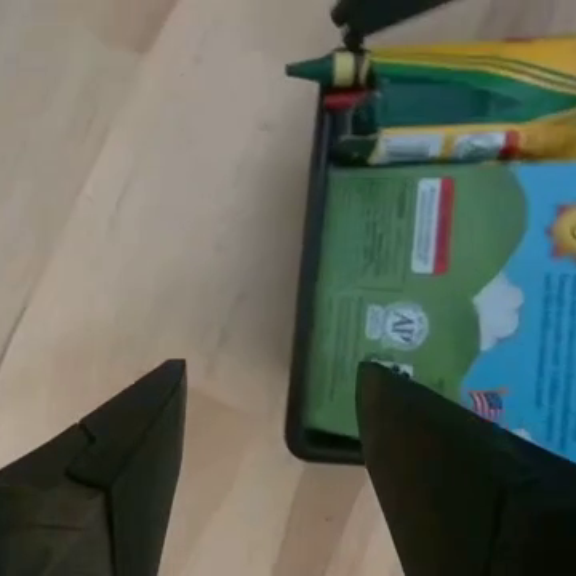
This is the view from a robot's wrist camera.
Going 7 centimetres along the direction the fingers point: short of the green-tipped yellow crayon still? Answer yes or no.
no

Should the hand be moved left or right to match up with the green-tipped yellow crayon?
right

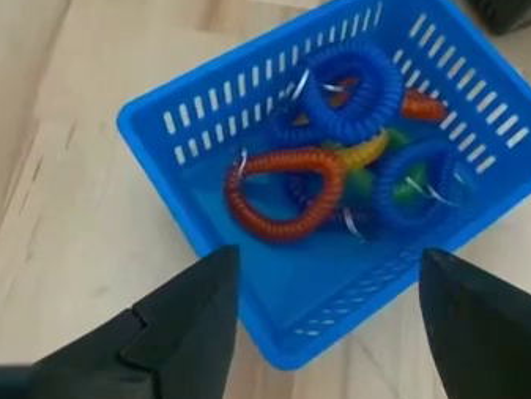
Going 8 centimetres along the direction the fingers point: short of the black tray at column 514, row 3 still? Answer yes or no.
yes

Should the hand be moved left or right to match up with the black tray at column 514, row 3?
right

